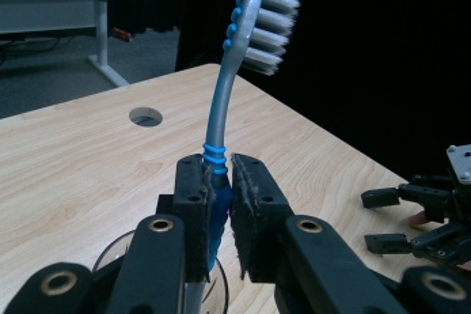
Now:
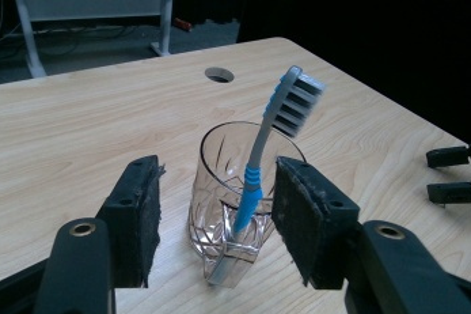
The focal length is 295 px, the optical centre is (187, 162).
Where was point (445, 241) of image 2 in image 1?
hidden
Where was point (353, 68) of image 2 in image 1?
[289, 85]
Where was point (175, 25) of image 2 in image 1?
[115, 35]
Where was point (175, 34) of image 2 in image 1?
[115, 45]
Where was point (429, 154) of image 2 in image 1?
[364, 195]
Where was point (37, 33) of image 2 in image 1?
out of view
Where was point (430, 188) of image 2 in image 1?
[368, 238]
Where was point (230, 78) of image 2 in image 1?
[158, 119]
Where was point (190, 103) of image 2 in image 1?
[111, 160]
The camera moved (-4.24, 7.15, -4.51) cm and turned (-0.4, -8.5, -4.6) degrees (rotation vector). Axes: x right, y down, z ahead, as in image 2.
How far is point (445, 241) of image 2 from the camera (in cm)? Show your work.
Match in image 1: hidden, so can't triangulate
Depth ≈ 30.6 cm
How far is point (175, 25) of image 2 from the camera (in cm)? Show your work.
Match in image 1: (115, 35)
Lens distortion: small
With the camera's turn undone = (115, 35) rotated by (0.4, 8.5, 4.6) degrees = (170, 32)
Disparity in y = 32 - 25 = 7 px, too small to triangulate
Depth ≈ 210.1 cm
